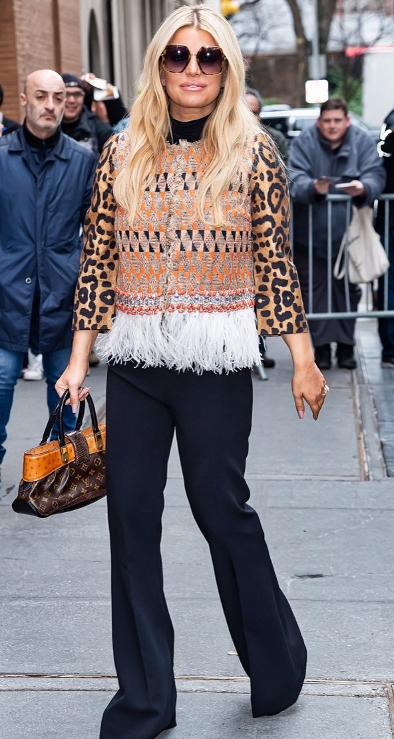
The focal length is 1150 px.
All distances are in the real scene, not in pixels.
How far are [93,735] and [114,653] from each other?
0.26 meters

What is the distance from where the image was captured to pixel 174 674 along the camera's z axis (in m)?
3.57

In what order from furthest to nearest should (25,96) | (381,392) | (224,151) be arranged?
(381,392) > (25,96) > (224,151)

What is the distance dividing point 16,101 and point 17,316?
7.08 meters

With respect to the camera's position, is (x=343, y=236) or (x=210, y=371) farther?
(x=343, y=236)

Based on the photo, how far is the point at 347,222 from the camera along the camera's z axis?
8323 millimetres

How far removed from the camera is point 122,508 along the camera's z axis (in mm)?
3076

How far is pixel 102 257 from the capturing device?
318cm

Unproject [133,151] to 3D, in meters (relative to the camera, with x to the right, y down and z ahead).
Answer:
(-0.16, -0.56, 3.00)

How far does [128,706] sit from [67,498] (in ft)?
2.04

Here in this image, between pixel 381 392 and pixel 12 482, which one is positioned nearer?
pixel 12 482

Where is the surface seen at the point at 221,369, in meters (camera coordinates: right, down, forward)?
(0.07, 0.00, 3.07)

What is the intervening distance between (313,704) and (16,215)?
3.00 metres

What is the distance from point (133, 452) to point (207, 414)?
222 mm

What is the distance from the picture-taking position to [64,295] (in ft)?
18.2

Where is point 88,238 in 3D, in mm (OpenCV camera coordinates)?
(-301, -363, 3199)

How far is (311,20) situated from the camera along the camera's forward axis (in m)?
50.2

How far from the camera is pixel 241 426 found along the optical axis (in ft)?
10.2

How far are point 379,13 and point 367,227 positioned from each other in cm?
5018

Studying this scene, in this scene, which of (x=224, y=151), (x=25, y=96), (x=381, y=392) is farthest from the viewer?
(x=381, y=392)

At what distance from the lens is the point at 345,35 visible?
2248 inches

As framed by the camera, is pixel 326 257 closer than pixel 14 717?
No

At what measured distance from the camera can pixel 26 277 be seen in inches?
217
